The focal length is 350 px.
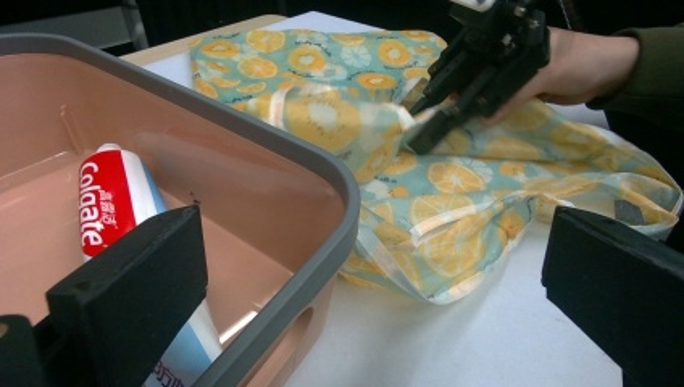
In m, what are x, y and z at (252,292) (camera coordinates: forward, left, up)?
(0.199, 0.051, -0.056)

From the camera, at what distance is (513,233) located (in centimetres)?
24.4

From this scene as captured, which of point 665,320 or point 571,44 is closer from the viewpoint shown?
point 665,320

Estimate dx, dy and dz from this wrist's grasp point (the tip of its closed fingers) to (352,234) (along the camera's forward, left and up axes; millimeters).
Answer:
(12, 6, -7)

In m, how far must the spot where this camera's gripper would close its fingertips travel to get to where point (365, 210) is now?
0.132

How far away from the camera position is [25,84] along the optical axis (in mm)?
231

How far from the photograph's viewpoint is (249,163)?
18.1 cm

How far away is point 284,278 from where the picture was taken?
0.207 metres

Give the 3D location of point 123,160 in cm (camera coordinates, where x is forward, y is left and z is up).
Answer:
(21.4, 13.5, 2.1)

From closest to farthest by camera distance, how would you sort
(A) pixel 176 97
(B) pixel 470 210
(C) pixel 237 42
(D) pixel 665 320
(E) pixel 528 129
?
(D) pixel 665 320
(A) pixel 176 97
(B) pixel 470 210
(E) pixel 528 129
(C) pixel 237 42

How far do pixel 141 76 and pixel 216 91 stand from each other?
17.4 cm

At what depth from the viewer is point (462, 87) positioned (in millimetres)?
314

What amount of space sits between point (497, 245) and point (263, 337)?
186 mm

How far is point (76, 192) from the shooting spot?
9.54 inches

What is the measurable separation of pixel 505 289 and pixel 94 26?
1625mm

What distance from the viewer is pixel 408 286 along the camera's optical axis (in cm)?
19.3

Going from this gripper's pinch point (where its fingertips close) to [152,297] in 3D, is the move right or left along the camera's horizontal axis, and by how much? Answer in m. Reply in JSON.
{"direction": "left", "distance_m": 0.045}

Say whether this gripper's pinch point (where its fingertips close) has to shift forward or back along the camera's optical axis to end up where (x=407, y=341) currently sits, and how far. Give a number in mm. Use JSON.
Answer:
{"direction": "forward", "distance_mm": 73}

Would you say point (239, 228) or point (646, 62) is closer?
point (239, 228)

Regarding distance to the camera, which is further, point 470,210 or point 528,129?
point 528,129

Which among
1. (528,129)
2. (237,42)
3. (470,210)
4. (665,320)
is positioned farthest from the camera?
(237,42)

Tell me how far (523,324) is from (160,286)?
200 millimetres

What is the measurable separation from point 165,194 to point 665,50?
0.401 meters

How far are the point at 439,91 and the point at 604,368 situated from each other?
231mm

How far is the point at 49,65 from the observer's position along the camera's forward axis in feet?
0.760

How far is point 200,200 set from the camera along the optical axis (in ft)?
0.752

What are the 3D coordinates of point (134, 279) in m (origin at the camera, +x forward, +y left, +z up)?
(0.060, 0.036, -0.015)
